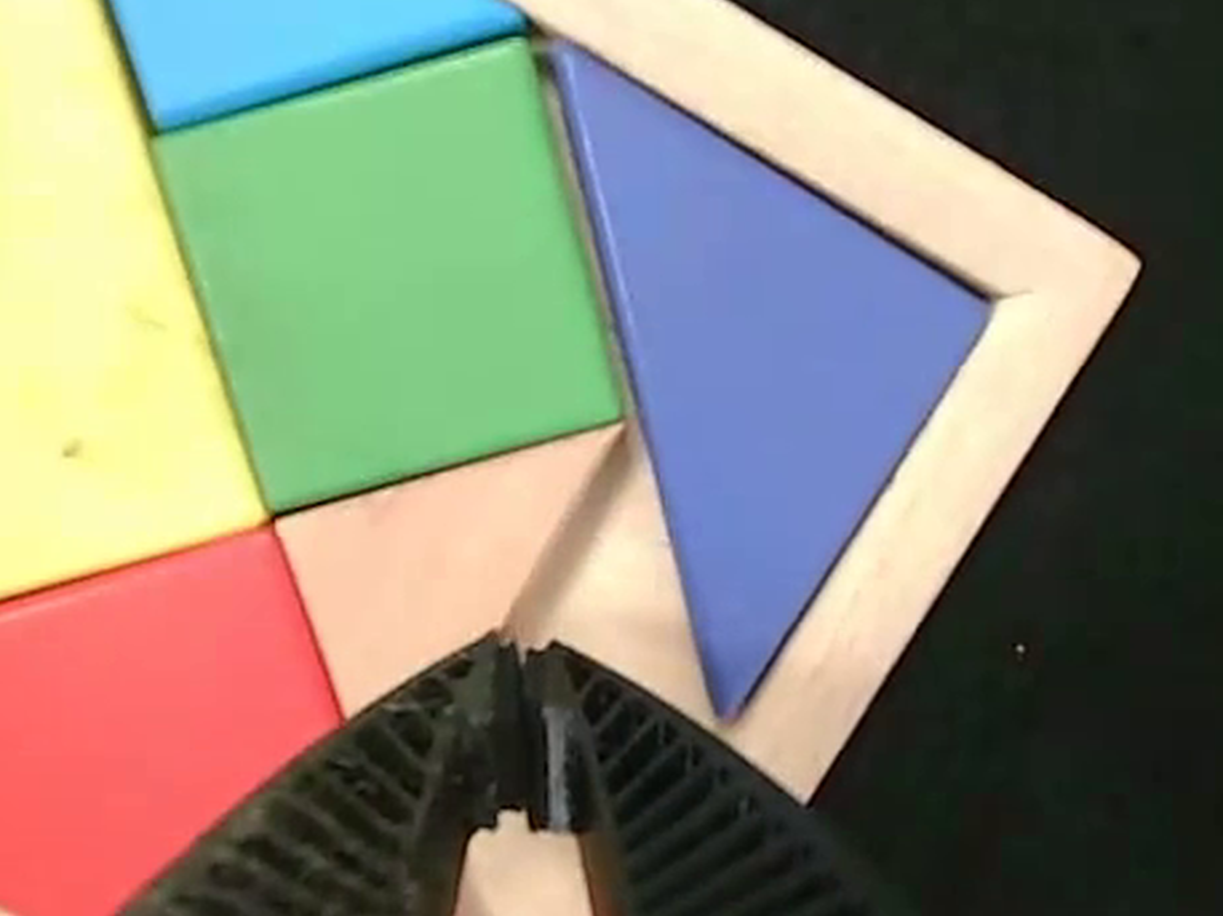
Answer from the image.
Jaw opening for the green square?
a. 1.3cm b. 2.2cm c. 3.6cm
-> c
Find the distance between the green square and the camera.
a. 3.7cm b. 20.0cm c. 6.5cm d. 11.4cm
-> d
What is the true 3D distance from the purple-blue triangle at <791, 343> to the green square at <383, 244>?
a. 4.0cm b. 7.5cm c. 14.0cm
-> a
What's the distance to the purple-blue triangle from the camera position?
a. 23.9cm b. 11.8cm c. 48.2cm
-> b
